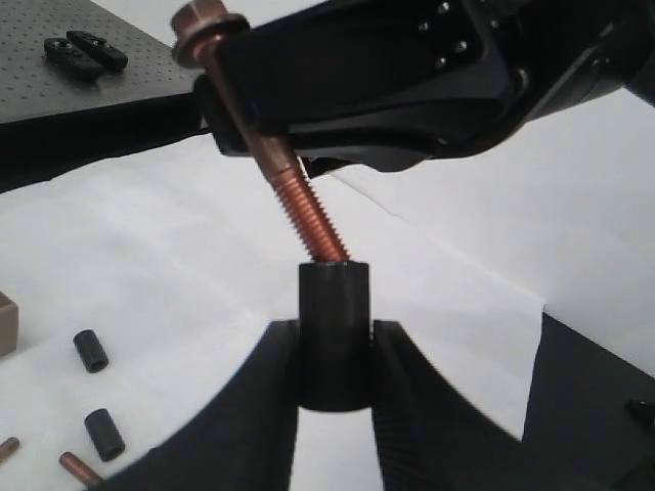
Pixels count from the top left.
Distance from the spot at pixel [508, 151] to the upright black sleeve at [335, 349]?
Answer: About 662 millimetres.
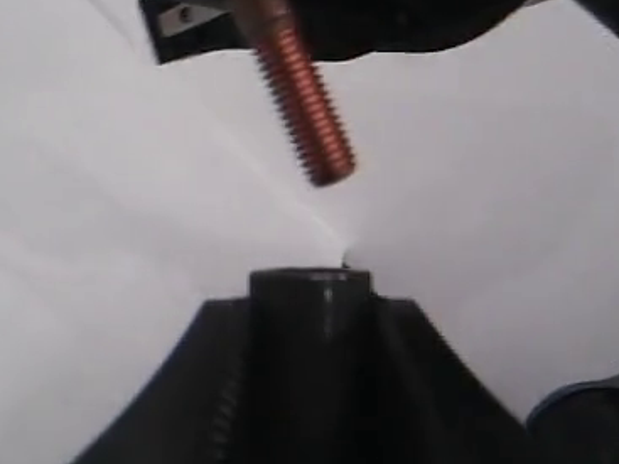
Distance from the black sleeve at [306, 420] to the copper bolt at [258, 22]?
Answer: About 77 millimetres.
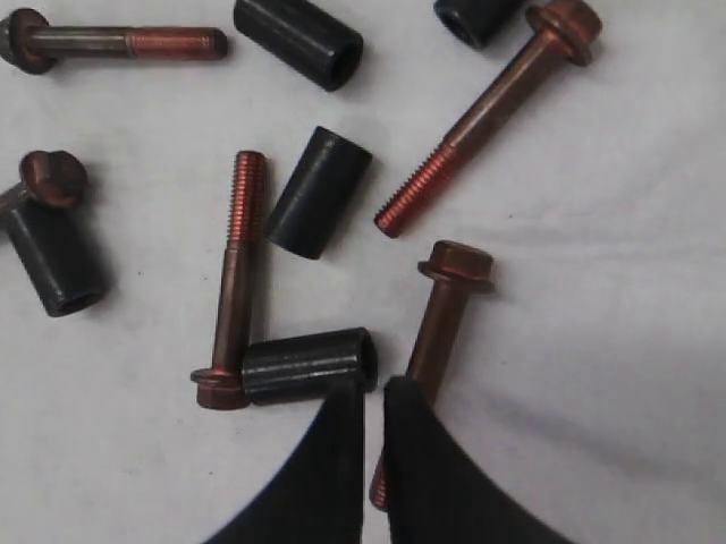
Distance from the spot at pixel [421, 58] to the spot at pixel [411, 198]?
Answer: About 42 millimetres.
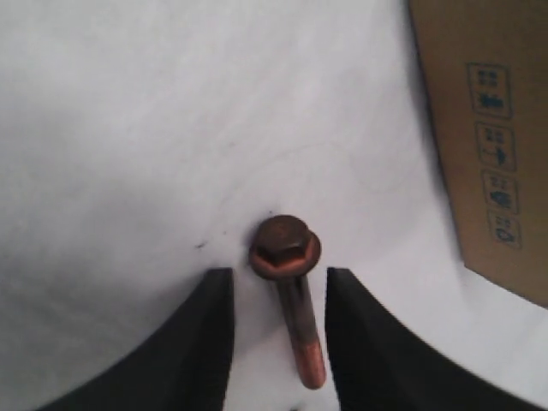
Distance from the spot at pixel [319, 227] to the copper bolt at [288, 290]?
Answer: About 25 millimetres.
